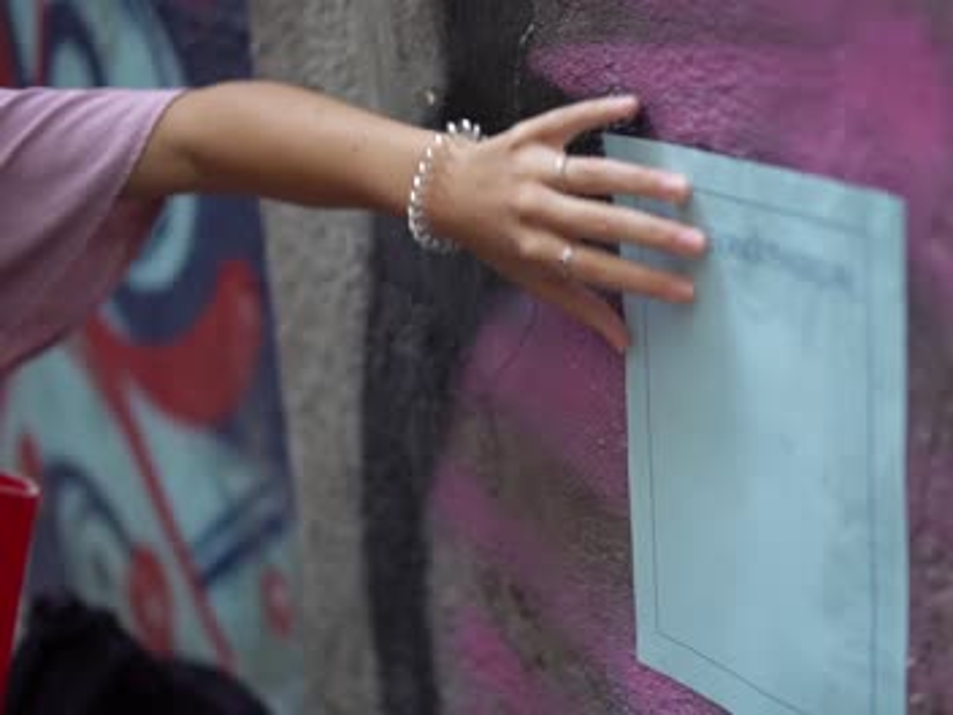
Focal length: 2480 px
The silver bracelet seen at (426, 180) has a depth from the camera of 122cm.
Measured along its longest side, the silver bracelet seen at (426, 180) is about 6cm.
